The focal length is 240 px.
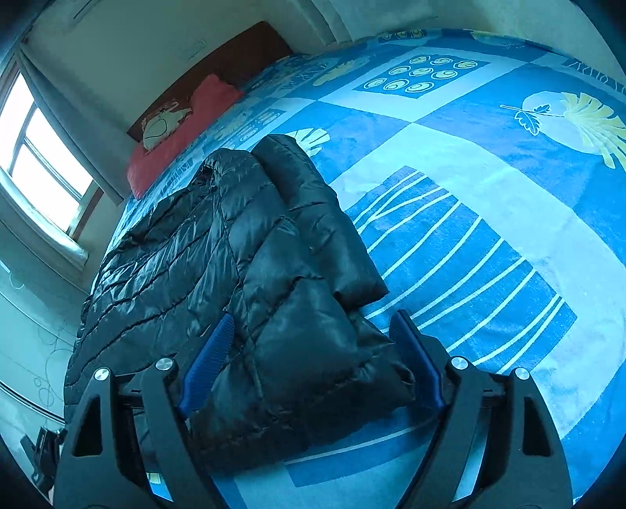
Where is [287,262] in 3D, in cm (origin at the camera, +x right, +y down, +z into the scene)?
(-1.1, 0.4, 10.2)

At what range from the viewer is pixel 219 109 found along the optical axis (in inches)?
37.61

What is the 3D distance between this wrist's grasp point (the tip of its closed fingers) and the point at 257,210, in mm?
69

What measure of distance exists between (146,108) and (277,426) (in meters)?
1.808

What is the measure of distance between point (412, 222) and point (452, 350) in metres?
0.072

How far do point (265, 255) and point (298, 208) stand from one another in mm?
36

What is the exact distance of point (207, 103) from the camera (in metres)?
0.976

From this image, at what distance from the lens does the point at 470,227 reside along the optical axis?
0.106 metres

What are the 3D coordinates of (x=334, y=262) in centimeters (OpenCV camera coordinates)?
(0.9, 0.4, 10.4)

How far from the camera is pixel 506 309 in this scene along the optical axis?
77 millimetres

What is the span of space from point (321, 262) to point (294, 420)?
6.6 centimetres

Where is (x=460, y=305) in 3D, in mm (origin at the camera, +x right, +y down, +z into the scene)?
(65, 23, 91)

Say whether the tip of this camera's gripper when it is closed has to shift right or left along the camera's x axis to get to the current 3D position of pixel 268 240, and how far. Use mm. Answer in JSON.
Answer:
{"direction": "left", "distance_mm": 22}

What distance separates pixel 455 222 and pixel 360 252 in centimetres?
5.7

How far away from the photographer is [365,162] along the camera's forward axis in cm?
17.9

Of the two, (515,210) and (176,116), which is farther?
(176,116)

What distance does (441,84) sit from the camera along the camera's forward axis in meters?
0.194

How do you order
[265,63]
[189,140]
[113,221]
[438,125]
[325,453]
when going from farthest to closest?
1. [113,221]
2. [265,63]
3. [189,140]
4. [438,125]
5. [325,453]

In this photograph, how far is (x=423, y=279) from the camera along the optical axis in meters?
0.107

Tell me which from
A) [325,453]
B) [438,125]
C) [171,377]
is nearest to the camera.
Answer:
[171,377]

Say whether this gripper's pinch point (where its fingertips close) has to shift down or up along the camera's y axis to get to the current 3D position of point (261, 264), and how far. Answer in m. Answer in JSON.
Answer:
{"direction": "up", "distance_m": 0.032}

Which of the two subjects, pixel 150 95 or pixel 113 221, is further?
pixel 113 221

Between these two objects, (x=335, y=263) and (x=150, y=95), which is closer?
(x=335, y=263)

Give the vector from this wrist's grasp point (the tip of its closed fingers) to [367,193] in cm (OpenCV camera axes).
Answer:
(3.6, -7.7, 2.9)

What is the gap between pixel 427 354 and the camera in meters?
0.071

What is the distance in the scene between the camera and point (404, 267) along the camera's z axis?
11.6cm

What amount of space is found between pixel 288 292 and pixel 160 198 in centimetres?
69.7
